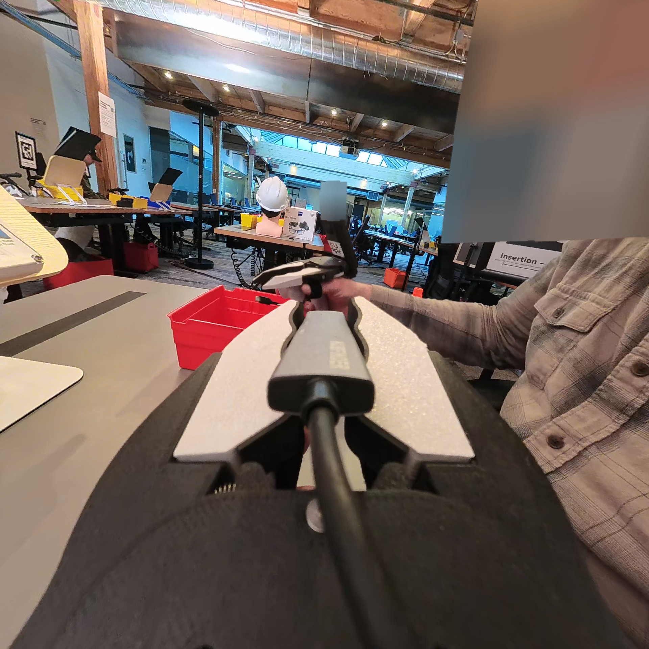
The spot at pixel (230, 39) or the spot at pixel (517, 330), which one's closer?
The spot at pixel (517, 330), by the look of it.
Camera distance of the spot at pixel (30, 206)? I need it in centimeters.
It's 170 centimeters away.
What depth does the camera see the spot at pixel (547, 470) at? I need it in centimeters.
I'd estimate 27 centimeters.
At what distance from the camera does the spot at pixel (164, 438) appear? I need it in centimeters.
Approximately 7 centimeters.
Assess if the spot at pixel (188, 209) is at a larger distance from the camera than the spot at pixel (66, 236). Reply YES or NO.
YES
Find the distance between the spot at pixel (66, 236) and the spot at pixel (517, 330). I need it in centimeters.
It's about 383 centimeters.
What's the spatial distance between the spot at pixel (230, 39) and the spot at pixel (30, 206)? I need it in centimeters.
Roughly 344 centimeters.
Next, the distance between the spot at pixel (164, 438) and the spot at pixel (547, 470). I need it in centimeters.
Somewhere around 35 centimeters.
